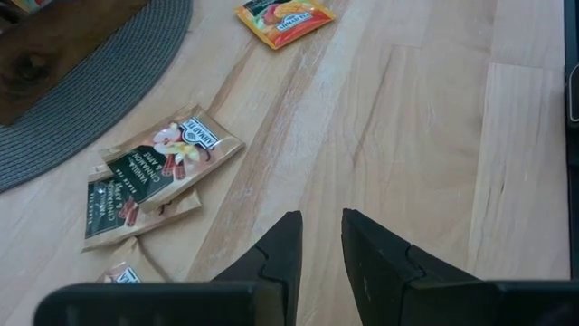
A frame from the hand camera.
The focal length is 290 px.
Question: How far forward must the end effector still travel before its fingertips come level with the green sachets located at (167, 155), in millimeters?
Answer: approximately 86 mm

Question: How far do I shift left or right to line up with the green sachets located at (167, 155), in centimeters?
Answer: 9.2 cm to the left

